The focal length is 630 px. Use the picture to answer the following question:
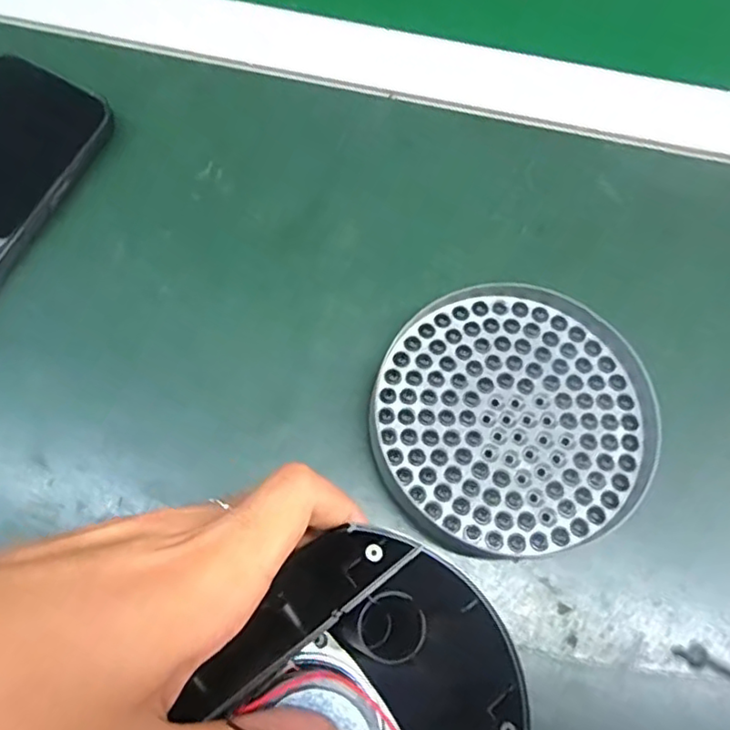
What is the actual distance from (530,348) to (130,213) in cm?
19.5

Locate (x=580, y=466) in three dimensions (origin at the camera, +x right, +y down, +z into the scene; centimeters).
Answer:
(8.6, 4.3, 26.9)

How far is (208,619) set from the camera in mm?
154

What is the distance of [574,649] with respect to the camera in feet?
0.83

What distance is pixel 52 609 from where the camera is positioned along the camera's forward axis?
0.14 m

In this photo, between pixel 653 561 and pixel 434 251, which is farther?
pixel 434 251

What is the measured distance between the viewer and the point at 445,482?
259mm

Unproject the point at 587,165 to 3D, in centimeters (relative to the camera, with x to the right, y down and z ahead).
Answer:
(10.8, -9.8, 33.8)

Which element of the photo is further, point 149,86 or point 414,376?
point 149,86

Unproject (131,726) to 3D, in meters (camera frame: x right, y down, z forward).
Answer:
(-0.056, 0.086, 0.137)

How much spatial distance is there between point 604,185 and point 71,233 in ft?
0.85

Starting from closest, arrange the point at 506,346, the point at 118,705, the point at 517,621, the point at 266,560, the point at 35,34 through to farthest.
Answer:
the point at 118,705 < the point at 266,560 < the point at 517,621 < the point at 506,346 < the point at 35,34

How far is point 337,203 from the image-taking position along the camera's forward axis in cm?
31.2

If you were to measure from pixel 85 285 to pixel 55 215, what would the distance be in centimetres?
3.7

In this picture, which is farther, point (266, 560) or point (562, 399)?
point (562, 399)

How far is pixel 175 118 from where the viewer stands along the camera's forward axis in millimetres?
320

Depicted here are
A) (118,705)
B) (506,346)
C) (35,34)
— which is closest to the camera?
(118,705)

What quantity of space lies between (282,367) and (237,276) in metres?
0.05

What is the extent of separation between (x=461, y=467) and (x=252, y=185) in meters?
0.17

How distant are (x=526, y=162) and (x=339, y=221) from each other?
101mm

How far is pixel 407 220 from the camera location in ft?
1.02

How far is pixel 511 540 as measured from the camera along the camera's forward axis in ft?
0.83

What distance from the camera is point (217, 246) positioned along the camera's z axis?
30.0cm
